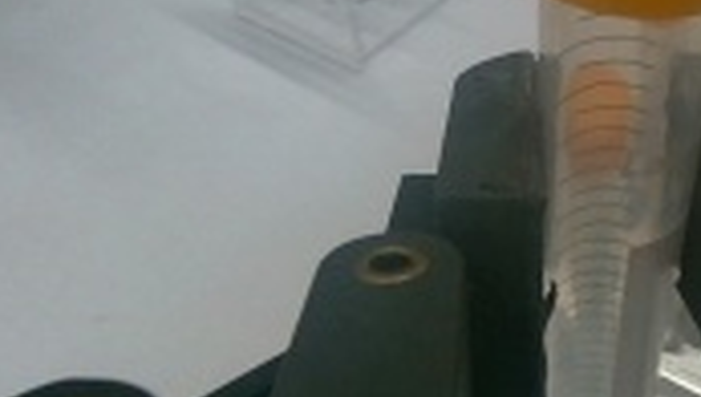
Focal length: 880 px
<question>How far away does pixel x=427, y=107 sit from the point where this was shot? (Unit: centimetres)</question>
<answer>I'd say 34.9 centimetres.</answer>
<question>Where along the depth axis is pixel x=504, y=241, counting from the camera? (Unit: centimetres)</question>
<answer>7.7 centimetres.</answer>
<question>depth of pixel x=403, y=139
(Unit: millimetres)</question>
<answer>The depth is 339 millimetres.</answer>
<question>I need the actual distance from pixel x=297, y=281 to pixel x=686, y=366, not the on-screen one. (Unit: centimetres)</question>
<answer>15.5 centimetres or so.</answer>
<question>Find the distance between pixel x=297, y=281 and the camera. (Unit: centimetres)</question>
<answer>The camera is 30.0 centimetres from pixel x=297, y=281.</answer>
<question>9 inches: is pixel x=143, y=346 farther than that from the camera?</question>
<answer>Yes</answer>
